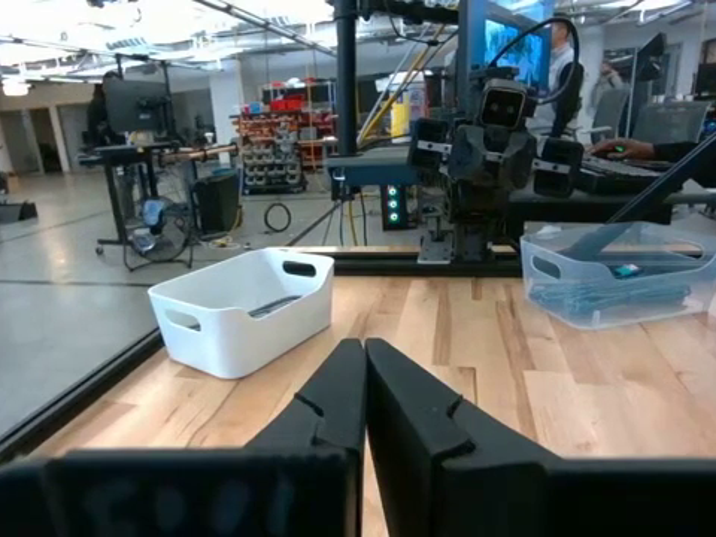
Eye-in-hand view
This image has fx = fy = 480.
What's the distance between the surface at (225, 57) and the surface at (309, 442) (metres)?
4.41 metres
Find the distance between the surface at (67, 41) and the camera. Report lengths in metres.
3.80 metres
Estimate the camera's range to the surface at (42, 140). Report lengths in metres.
4.20 metres
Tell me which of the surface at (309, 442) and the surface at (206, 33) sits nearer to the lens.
the surface at (309, 442)
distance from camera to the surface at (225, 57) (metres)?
3.95 metres
